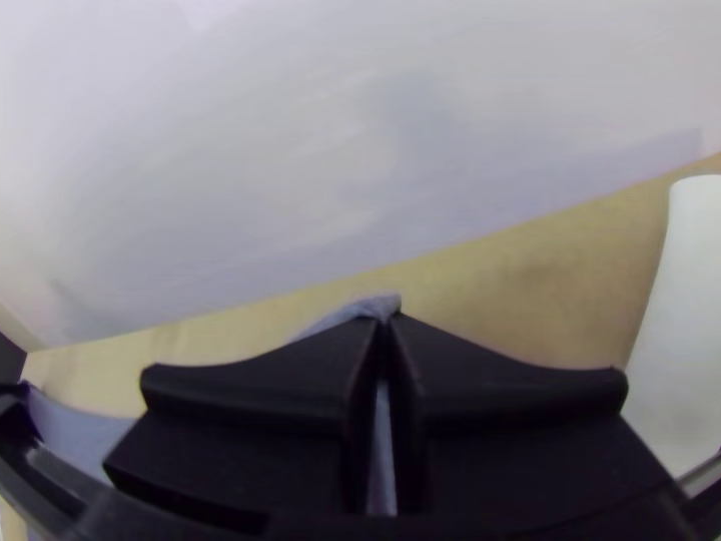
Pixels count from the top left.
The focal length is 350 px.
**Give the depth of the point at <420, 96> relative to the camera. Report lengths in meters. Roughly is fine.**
I'd say 0.25m.

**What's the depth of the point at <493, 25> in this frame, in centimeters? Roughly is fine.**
It's about 20cm away.

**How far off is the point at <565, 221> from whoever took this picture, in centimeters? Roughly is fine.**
About 19cm from the camera.

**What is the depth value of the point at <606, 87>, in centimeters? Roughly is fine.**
Approximately 22cm.

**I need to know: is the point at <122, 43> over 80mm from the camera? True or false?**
true

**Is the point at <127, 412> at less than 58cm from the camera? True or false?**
true

